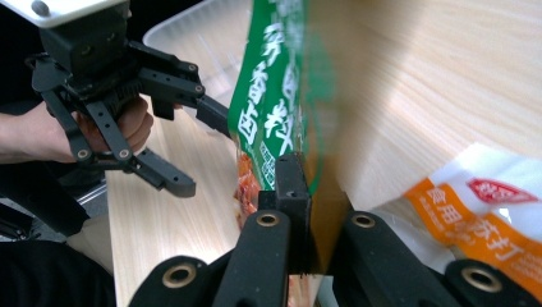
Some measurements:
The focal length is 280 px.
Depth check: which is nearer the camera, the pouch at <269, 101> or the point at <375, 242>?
point at <375, 242>

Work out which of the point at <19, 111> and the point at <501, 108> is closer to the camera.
point at <501, 108>

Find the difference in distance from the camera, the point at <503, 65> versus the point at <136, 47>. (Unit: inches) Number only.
2.7

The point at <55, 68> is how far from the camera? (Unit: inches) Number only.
7.4

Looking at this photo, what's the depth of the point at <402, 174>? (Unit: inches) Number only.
9.5

